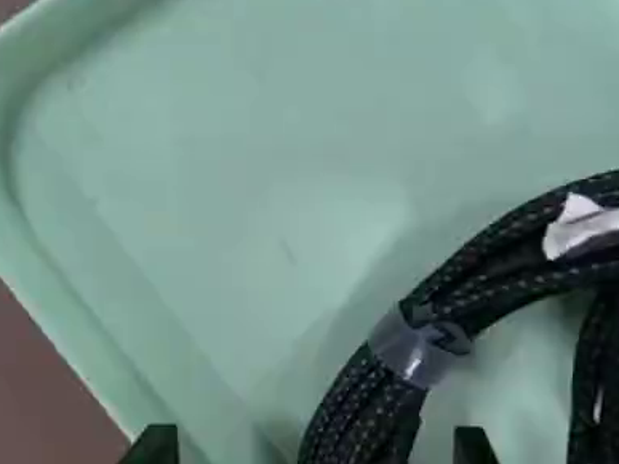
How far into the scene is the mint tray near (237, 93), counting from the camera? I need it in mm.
161 mm

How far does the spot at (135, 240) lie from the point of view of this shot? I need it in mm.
170 mm

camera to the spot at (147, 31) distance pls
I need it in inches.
6.2 in

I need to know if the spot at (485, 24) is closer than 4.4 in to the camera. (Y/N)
N

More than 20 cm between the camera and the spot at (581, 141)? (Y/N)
N

